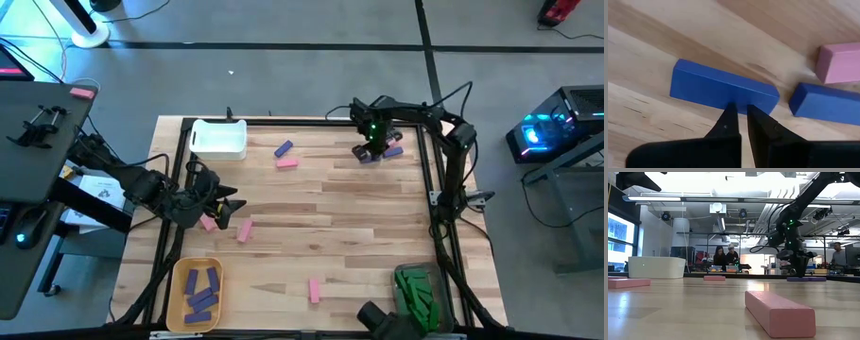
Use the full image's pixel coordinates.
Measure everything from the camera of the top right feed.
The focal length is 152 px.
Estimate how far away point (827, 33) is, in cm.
9.7
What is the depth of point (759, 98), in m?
0.105
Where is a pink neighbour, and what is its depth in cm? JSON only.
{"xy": [848, 61], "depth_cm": 9.5}
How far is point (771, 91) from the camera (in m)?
0.108
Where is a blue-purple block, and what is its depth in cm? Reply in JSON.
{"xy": [717, 86], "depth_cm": 9.8}
